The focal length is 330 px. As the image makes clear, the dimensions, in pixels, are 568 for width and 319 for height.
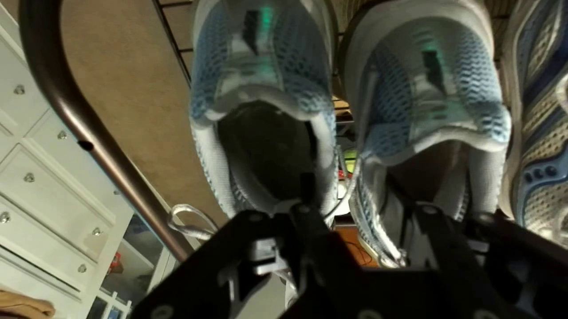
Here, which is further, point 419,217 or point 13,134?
point 13,134

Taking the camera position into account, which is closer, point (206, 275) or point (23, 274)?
point (206, 275)

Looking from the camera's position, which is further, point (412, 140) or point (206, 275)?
point (412, 140)

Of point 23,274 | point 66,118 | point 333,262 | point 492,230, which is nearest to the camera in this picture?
point 333,262

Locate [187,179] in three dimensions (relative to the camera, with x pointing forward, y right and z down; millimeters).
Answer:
(2004, -610, 114)

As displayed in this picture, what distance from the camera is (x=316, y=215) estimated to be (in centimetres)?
12.1

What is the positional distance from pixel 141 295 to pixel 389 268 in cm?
222.0

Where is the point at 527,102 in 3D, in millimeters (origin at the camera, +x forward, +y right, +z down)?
(186, 138, -34)

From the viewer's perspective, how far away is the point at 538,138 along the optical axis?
0.619 feet

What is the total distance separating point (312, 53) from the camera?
14.1cm

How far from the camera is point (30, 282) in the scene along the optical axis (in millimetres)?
1268

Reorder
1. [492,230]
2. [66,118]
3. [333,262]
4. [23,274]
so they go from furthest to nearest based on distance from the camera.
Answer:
[23,274]
[66,118]
[492,230]
[333,262]

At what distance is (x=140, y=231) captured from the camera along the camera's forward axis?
2.16 meters

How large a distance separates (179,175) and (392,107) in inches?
77.41

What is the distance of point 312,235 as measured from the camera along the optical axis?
102mm

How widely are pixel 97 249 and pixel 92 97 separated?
0.74 metres

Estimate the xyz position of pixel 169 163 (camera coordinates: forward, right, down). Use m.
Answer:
(1.903, -0.686, 0.017)

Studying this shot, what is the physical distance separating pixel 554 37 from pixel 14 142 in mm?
1619

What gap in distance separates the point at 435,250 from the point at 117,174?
148 millimetres

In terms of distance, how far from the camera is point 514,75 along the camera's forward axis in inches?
7.45

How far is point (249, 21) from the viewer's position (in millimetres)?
134

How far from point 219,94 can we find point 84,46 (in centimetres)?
159.7

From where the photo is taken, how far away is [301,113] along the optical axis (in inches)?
5.01
